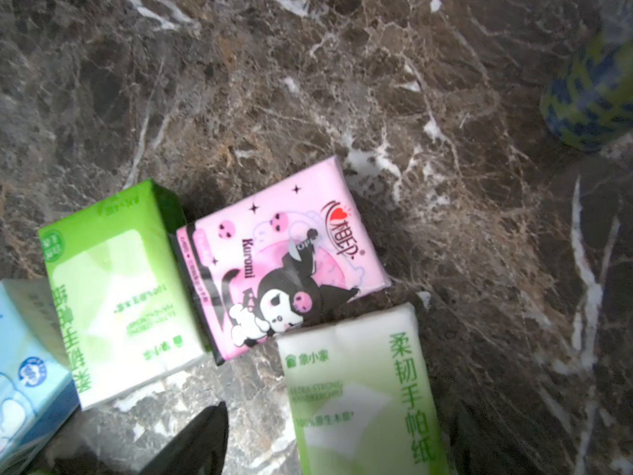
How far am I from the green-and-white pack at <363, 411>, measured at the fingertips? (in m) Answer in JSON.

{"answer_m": 0.009}

